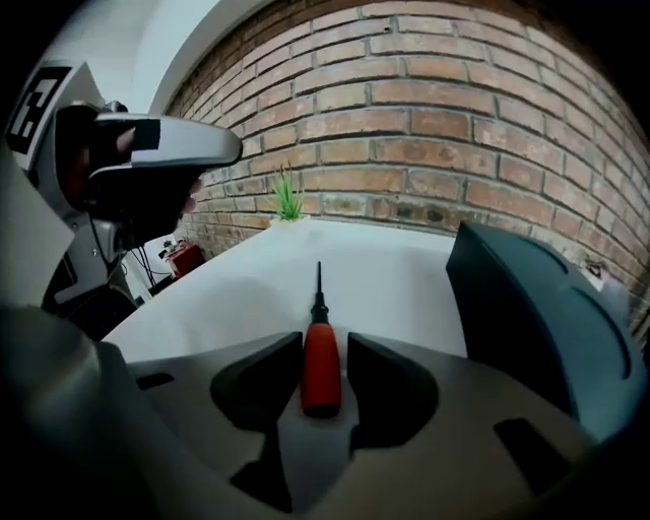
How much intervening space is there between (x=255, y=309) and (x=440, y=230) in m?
0.345

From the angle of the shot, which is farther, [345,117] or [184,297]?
[345,117]

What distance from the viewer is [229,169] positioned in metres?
0.433

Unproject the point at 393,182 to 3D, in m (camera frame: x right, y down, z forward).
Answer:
(0.133, -0.147, 0.266)

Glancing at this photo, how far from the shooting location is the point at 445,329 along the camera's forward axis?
10.8cm

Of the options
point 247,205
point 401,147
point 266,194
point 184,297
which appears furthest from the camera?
point 247,205

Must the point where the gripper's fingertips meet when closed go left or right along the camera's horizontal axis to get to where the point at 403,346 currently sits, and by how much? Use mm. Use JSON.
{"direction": "right", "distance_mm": 76}

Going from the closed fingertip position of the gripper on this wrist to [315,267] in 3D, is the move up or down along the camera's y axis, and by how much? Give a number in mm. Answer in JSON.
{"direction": "up", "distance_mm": 40}

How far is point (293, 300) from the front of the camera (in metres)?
0.155

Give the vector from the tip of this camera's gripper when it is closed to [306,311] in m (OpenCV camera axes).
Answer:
(-0.011, -0.002, 0.035)

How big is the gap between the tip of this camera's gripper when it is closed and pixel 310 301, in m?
0.047

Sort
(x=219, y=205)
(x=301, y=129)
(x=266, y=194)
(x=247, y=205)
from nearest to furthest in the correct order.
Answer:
(x=301, y=129)
(x=266, y=194)
(x=247, y=205)
(x=219, y=205)

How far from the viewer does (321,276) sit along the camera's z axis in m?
0.185

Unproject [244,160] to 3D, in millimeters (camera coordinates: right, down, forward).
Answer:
(-246, -296, 390)

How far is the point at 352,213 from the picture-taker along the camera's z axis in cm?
33.5

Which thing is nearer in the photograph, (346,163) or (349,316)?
(349,316)

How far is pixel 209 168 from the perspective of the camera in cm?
9.3

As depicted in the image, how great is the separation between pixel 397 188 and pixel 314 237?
7.47 inches

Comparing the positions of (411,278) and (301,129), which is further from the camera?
(301,129)

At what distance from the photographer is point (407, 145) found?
0.727ft

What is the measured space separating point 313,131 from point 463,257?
0.357 meters

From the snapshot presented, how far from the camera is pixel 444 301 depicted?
134 millimetres

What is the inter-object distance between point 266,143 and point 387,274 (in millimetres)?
426

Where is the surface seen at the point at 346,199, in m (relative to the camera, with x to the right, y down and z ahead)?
(0.049, -0.129, 0.325)

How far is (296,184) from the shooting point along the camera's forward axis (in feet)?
1.185

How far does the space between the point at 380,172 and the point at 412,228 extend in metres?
0.131

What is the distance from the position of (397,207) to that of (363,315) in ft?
0.803
